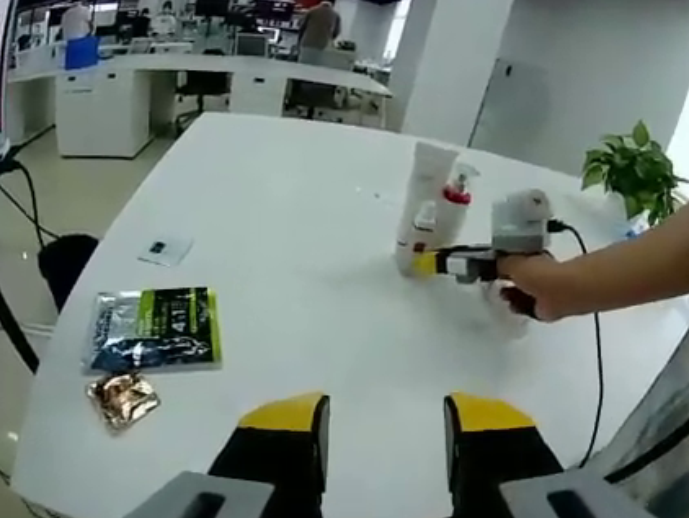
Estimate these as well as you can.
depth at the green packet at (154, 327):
330 millimeters.
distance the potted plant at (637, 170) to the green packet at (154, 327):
1187 millimeters.
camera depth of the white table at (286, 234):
529 millimeters.
